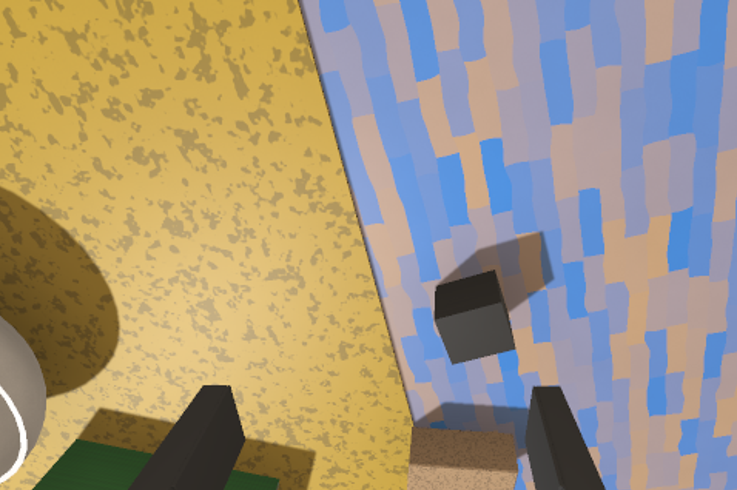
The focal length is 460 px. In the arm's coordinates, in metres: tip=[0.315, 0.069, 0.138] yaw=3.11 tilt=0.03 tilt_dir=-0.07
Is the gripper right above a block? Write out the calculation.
Block: pixel (472, 318)
Where the gripper would land: (418, 196)
Error right in the picture ≈ 0.027 m
Error up in the picture ≈ -0.047 m
Picture right, in the arm's axes = (cos(yaw), sin(yaw)) = (cos(3.11), sin(3.11)) = (-1.000, 0.032)
Picture up, in the arm's axes = (-sin(yaw), cos(yaw)) = (-0.032, -1.000)
Move = error right × picture right + error up × picture up = 0.027 × (-1.000, 0.032) + (-0.047) × (-0.032, -1.000) = (-0.025, 0.048) m
New position = tip + move = (0.315, 0.069) + (-0.025, 0.048) = (0.290, 0.117) m
Distance to move = √((-0.025)² + 0.048²) = 0.054 m
Lined up (within 0.02 m)? 0.054 ≥ 0.02, so no
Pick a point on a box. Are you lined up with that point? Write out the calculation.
Box: pixel (461, 467)
Where the gripper would land: (418, 196)
Error right in the picture ≈ 0.025 m
Error up in the picture ≈ -0.153 m
Picture right, in the arm's axes = (cos(yaw), sin(yaw)) = (cos(3.11), sin(3.11)) = (-1.000, 0.032)
Picture up, in the arm's axes = (-sin(yaw), cos(yaw)) = (-0.032, -1.000)
Move = error right × picture right + error up × picture up = 0.025 × (-1.000, 0.032) + (-0.153) × (-0.032, -1.000) = (-0.020, 0.154) m
New position = tip + move = (0.315, 0.069) + (-0.020, 0.154) = (0.295, 0.223) m
Distance to move = √((-0.020)² + 0.154²) = 0.155 m
Lined up (within 0.02 m)? 0.155 ≥ 0.02, so no
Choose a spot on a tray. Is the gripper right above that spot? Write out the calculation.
Tray: pixel (108, 478)
Where the gripper would land: (418, 196)
Error right in the picture ≈ -0.193 m
Error up in the picture ≈ -0.178 m
Picture right, in the arm's axes = (cos(yaw), sin(yaw)) = (cos(3.11), sin(3.11)) = (-1.000, 0.032)
Picture up, in the arm's axes = (-sin(yaw), cos(yaw)) = (-0.032, -1.000)
Move = error right × picture right + error up × picture up = -0.193 × (-1.000, 0.032) + (-0.178) × (-0.032, -1.000) = (0.199, 0.172) m
New position = tip + move = (0.315, 0.069) + (0.199, 0.172) = (0.514, 0.241) m
Distance to move = √(0.199² + 0.172²) = 0.263 m
Lined up (within 0.02 m)? 0.263 ≥ 0.02, so no
